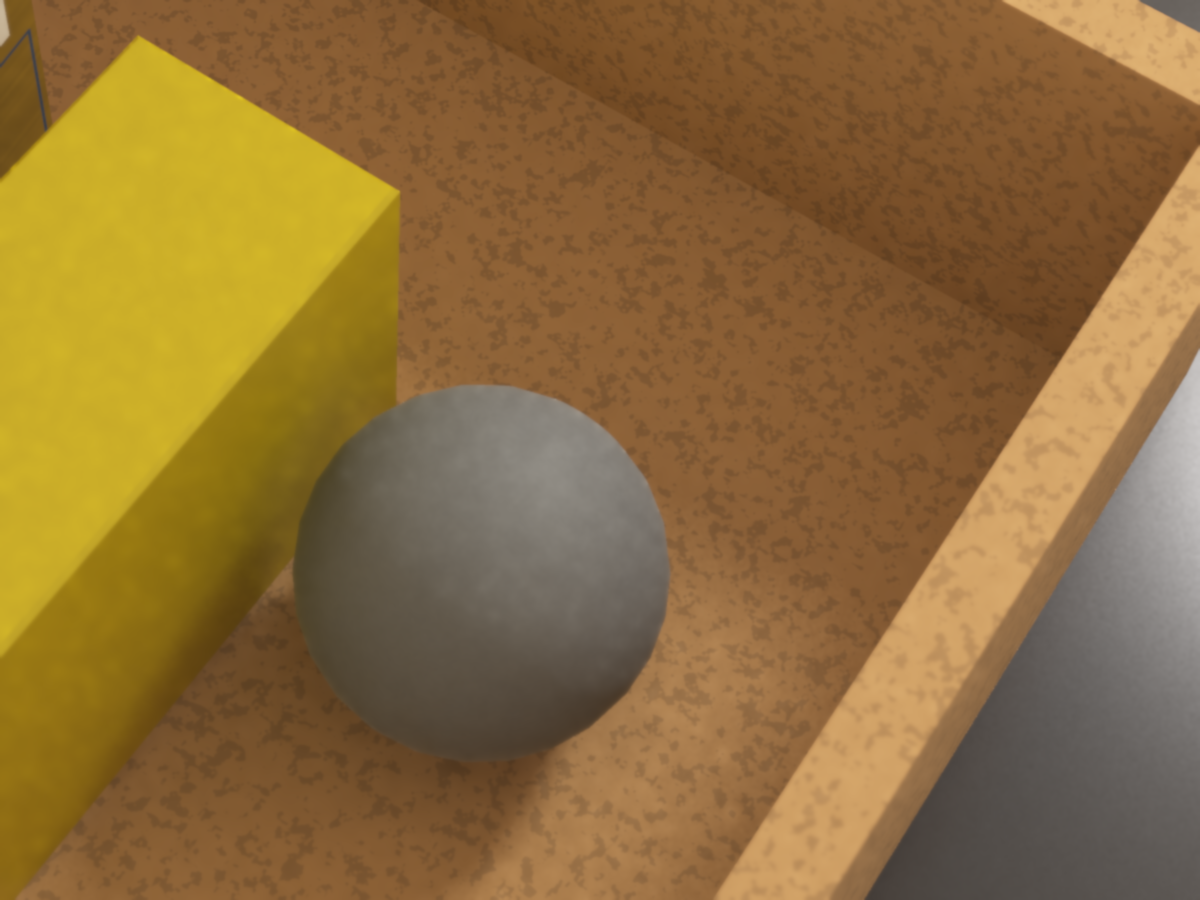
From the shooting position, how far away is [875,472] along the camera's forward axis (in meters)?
0.435

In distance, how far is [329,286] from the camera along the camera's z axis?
14.56 inches

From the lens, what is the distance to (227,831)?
0.399 m

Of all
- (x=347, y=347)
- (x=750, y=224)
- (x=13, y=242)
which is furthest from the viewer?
(x=750, y=224)

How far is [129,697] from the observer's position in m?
0.388

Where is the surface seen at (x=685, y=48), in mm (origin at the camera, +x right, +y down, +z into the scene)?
(13, -63, 441)

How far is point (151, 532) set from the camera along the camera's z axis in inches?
14.19

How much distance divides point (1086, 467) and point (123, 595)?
0.125 m

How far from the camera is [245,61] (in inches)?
18.28

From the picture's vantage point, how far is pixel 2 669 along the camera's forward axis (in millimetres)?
340

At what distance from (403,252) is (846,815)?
153 millimetres

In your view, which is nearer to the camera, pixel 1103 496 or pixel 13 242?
pixel 13 242

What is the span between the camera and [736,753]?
411mm

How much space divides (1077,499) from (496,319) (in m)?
0.121

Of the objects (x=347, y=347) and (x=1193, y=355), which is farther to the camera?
(x=1193, y=355)

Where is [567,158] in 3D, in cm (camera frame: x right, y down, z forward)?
(-0.5, -4.8, 46.0)

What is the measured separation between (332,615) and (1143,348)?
0.113m
